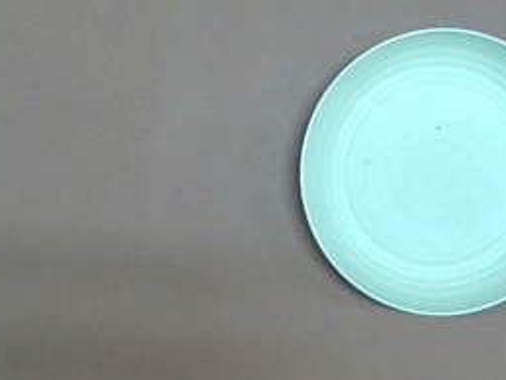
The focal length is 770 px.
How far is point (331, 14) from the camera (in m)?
0.613
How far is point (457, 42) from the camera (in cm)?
60.5
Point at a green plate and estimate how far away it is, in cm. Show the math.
Position in the image: (443, 161)
Endpoints: (442, 28), (442, 313)
Size in the image = 313 - 28 = 285 px
True size ≈ 22.6 cm
Depth = focal length * true size / size in the image = 770 * 22.6 / 285 = 61.1 cm
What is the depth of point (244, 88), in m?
0.616
